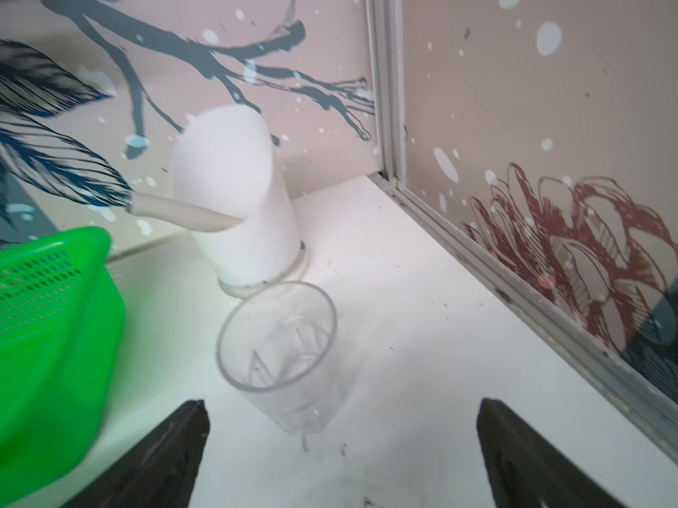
The spot at 307,106 lies at roughly 51cm from the camera.
The 3D distance between the spot at 229,135 and the spot at 307,106 comes to 25cm.
For the spot at 588,145 versus the spot at 229,135, closer to the camera is the spot at 588,145.
The distance from the spot at 588,145 to the spot at 145,189 is 59cm.
Measured from the camera, the spot at 91,455 is 24cm away.
Between the spot at 145,189 and the spot at 554,42, the lens is nearest to the spot at 554,42.
